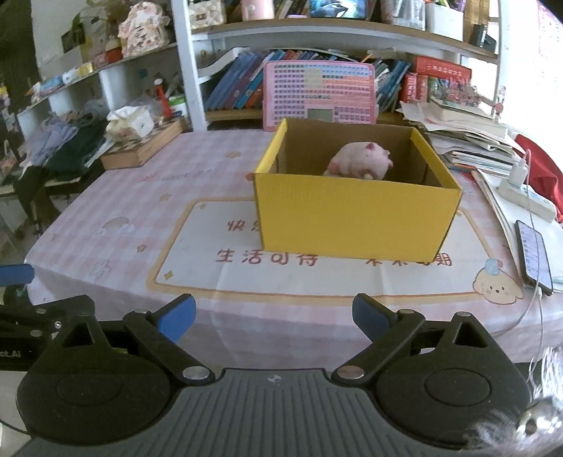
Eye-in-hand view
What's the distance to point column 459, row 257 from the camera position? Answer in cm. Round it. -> ~31 cm.
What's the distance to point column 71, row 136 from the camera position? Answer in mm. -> ~635 mm.
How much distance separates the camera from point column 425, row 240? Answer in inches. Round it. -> ~11 in.
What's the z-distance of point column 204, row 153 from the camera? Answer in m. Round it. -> ~0.63 m.
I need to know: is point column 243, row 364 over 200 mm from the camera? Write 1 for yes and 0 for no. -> 1
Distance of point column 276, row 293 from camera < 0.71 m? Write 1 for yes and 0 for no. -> 1
